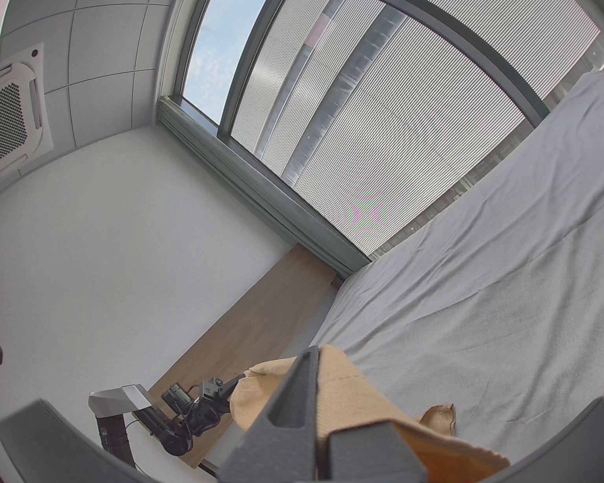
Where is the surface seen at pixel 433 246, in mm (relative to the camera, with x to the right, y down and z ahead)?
(543, 22, 739)

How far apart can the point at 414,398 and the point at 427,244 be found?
668mm

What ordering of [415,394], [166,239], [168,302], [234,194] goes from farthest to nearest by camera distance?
[234,194] > [166,239] > [168,302] > [415,394]

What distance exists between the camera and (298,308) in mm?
1273

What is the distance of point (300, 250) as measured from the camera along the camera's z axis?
1.577 metres

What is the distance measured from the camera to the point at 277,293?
128.3 centimetres

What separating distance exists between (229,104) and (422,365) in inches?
76.51

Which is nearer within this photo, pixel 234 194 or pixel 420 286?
pixel 420 286

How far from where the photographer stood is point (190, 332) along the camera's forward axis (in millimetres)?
971

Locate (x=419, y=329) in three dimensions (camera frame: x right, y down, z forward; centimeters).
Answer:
(31.7, 24.3, 47.5)

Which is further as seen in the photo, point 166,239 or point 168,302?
point 166,239

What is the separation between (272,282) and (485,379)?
1207 millimetres

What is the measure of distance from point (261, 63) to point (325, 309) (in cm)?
181.0

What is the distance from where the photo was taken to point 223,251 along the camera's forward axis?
1.369 meters

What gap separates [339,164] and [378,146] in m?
0.283

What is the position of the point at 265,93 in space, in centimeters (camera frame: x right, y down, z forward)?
(-28.3, -107.5, 128.2)

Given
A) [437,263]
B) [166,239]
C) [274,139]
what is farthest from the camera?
[274,139]

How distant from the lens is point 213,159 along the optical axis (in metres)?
1.562

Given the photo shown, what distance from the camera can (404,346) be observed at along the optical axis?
473mm

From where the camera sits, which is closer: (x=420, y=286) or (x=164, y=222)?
(x=420, y=286)

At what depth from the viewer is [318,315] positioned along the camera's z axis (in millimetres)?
1291

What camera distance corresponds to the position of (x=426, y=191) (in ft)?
3.387

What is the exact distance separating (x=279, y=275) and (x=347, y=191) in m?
0.729
